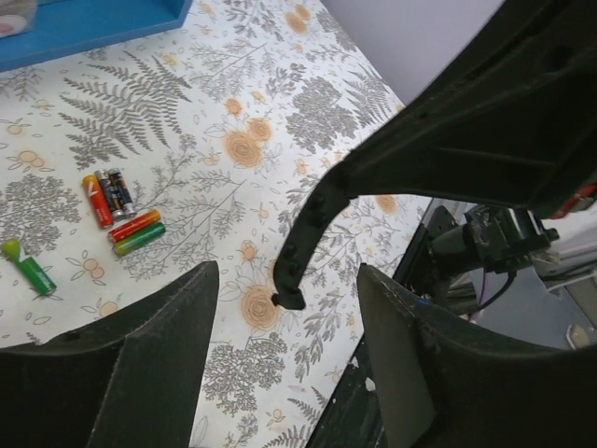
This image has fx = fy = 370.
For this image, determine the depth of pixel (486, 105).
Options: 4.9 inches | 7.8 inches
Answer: 4.9 inches
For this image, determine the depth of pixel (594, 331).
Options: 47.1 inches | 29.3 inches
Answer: 29.3 inches
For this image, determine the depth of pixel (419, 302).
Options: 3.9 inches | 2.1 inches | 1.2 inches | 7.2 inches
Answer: 3.9 inches
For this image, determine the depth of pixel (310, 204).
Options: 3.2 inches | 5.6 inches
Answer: 5.6 inches
